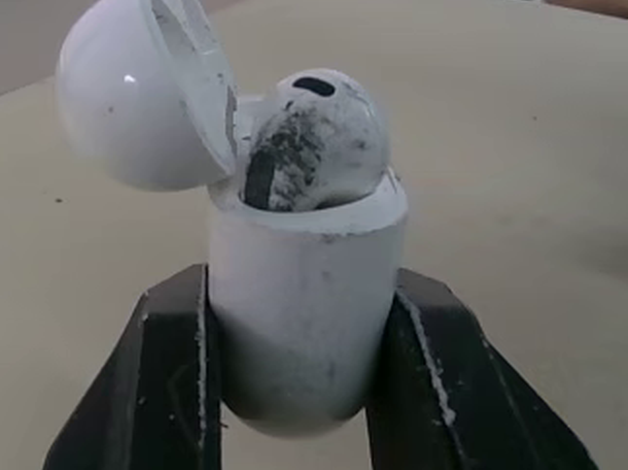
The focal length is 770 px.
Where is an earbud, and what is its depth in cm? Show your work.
Position in the image: (323, 144)
Endpoints: (314, 70), (314, 208)
Size in pixels = 208 - 70 = 138 px
Actual size ≈ 1.4 cm
Depth = focal length × actual size / size in pixels = 770 × 1.4 / 138 = 7.8 cm
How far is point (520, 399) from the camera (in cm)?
7.0
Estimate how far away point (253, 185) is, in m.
0.07
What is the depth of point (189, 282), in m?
0.09
